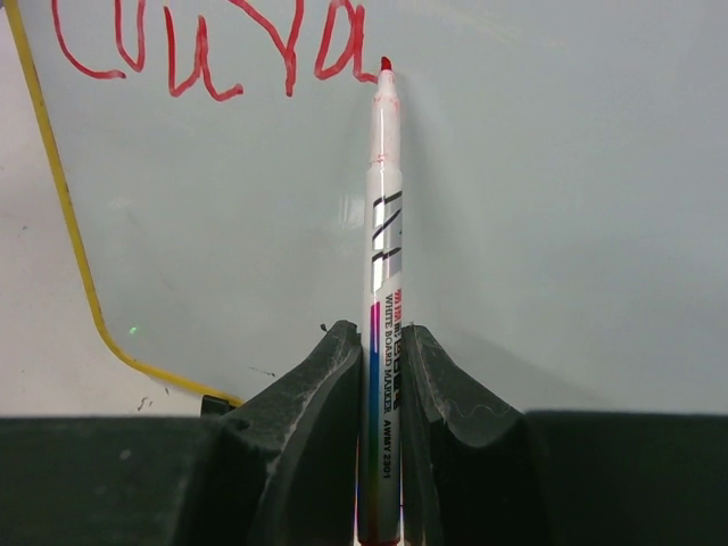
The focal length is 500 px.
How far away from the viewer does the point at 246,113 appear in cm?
17.6

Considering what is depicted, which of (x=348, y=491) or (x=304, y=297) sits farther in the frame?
(x=304, y=297)

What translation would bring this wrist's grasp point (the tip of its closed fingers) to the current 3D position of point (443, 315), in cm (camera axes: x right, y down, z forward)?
(2.4, -0.2, 3.3)

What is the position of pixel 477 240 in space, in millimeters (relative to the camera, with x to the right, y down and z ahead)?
(38, -11, 163)

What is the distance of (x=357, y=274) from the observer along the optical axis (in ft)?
0.62

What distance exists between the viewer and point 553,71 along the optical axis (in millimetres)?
131

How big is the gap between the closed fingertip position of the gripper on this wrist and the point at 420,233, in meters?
0.04

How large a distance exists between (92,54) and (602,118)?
183 millimetres

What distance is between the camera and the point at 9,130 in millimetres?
396

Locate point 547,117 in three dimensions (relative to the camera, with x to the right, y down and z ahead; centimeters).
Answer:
(5.2, -4.4, 13.7)

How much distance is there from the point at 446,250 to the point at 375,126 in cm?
5.1

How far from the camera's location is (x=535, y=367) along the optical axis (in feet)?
0.58

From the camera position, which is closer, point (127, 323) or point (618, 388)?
point (618, 388)

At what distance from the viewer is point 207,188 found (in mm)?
199

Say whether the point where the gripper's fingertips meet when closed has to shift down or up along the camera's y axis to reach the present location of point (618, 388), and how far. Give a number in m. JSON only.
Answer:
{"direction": "down", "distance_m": 0.022}

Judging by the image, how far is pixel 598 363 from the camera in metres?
0.17

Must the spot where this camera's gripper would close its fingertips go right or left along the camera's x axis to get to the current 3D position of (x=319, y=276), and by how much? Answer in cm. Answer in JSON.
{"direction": "left", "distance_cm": 2.3}

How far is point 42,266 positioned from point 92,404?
109mm

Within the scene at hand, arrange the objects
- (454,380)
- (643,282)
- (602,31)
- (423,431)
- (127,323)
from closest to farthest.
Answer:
(423,431), (454,380), (602,31), (643,282), (127,323)

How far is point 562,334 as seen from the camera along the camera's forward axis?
0.17 meters

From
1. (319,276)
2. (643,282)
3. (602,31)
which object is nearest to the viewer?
(602,31)

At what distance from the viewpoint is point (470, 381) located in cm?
9.4

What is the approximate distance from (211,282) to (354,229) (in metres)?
0.08

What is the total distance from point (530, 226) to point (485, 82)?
46 mm

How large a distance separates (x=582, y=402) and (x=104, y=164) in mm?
216

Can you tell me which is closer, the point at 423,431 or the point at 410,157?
the point at 423,431

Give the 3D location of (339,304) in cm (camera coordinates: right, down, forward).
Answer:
(-1.0, 1.3, 19.9)
